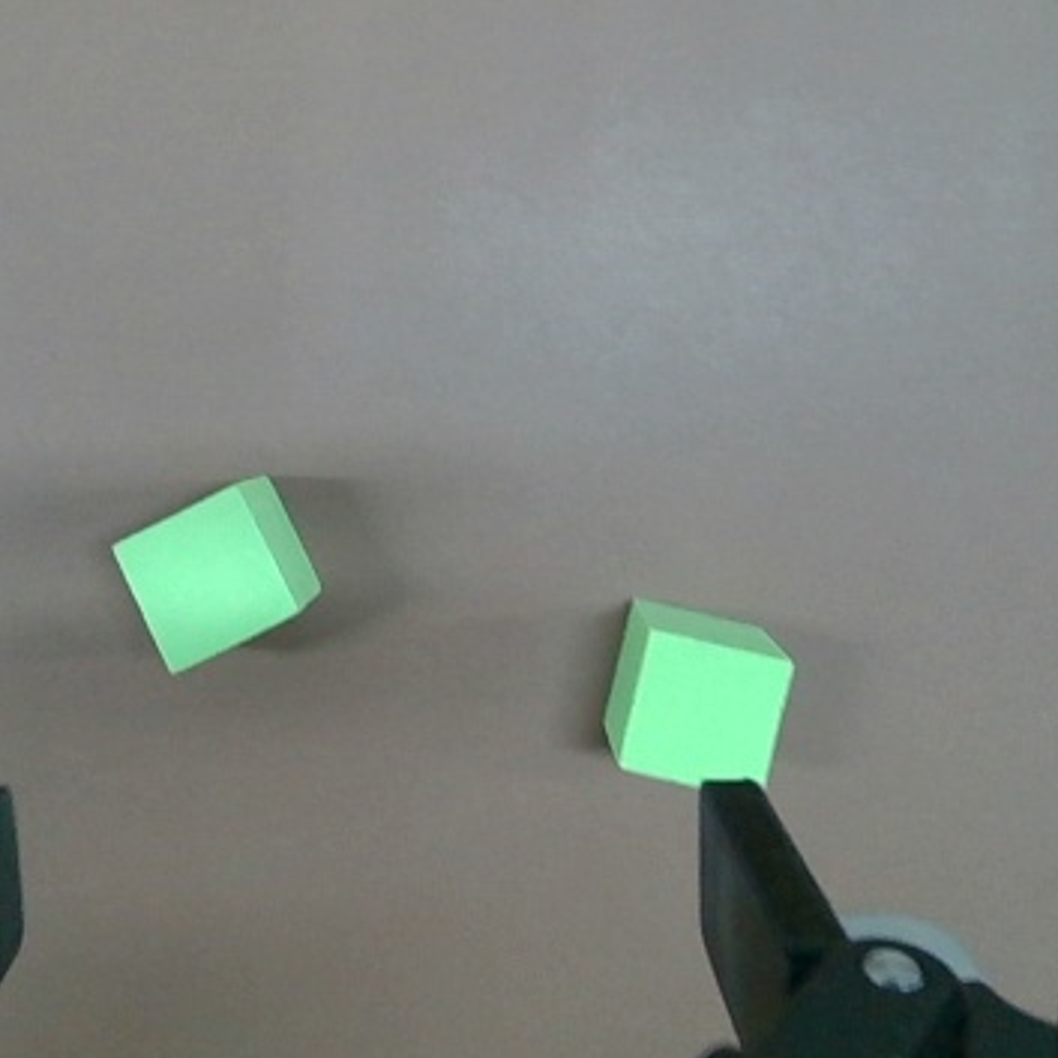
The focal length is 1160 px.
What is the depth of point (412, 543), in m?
0.53
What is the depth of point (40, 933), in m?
0.54
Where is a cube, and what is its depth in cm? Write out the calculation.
Location: (214, 573)
Opposite edges: (186, 508), (251, 636)
Span in pixels = sqrt((251 - 186)^2 + (636 - 508)^2) = 144 px
Physical span: about 5.8 cm
Depth = focal length * physical span / span in pixels = 1160 * 5.8 / 144 = 46.7 cm
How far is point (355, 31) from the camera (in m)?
0.52
